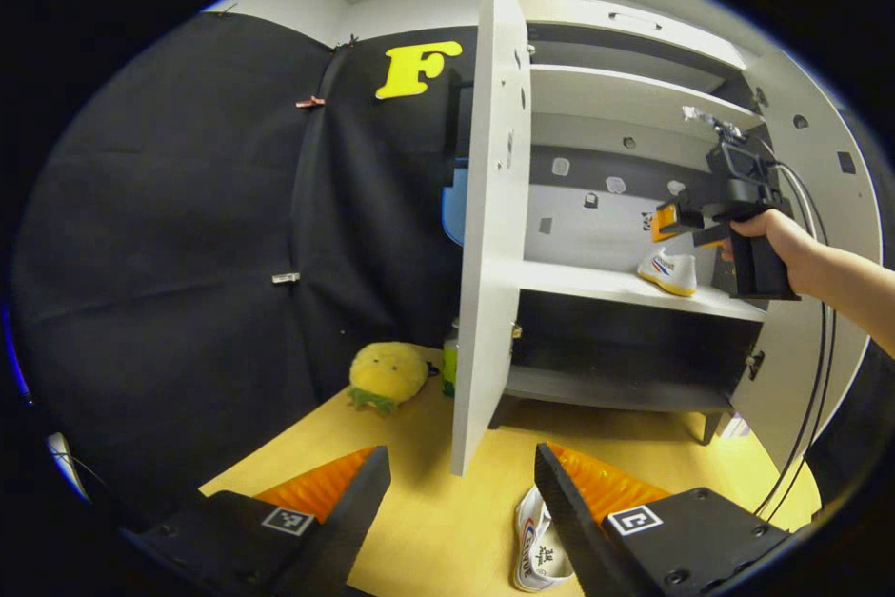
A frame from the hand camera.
The yellow desk at (424, 533) is how far from the yellow plush toy at (389, 376)? Tell me briefly.

Approximately 33.3 cm.

What does the yellow plush toy at (389, 376) measure across? Tell me briefly.

Close to 15.3 cm.

